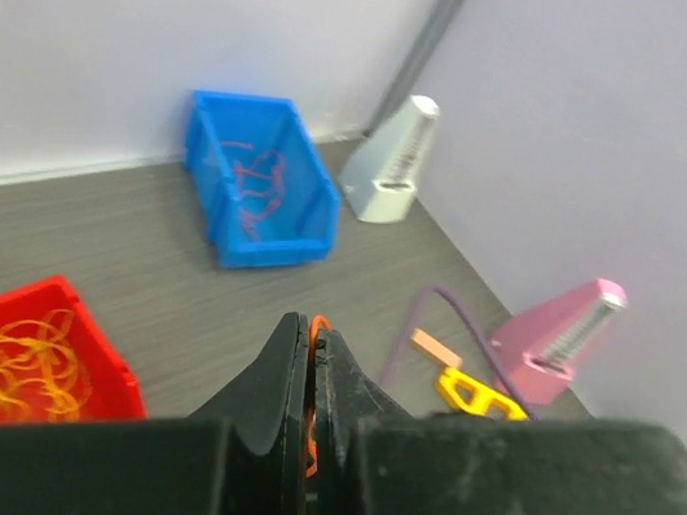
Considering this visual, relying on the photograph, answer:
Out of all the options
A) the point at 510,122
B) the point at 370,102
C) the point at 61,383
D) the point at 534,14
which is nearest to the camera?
the point at 61,383

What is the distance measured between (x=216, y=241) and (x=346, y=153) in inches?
14.82

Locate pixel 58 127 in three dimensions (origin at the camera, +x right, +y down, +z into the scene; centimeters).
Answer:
(-35.6, -16.3, 68.6)

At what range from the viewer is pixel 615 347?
0.85 meters

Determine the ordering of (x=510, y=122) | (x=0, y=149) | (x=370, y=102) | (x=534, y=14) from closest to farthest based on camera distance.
1. (x=0, y=149)
2. (x=534, y=14)
3. (x=510, y=122)
4. (x=370, y=102)

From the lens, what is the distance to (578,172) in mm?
834

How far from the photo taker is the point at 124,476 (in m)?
0.03

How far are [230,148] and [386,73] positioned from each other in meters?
0.33

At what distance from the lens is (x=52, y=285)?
0.53 m

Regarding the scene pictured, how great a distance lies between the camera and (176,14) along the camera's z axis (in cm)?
66.5

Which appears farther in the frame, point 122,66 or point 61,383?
point 122,66

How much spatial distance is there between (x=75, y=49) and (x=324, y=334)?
629 millimetres

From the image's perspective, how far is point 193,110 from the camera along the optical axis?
0.76 metres

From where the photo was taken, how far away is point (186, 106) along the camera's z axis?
0.78 metres

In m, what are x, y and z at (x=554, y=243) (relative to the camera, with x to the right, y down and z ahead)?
(0.329, -0.021, 0.884)

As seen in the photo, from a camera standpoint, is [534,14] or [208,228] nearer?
[208,228]

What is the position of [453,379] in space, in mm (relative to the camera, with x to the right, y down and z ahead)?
(147, 164, 754)

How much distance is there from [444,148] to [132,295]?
602 millimetres

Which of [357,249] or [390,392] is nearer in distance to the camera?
[390,392]

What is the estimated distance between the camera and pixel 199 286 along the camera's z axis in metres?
0.70

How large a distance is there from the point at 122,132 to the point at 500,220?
606mm

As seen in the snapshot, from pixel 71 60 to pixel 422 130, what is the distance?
18.51 inches

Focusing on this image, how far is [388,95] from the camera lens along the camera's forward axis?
1040 mm
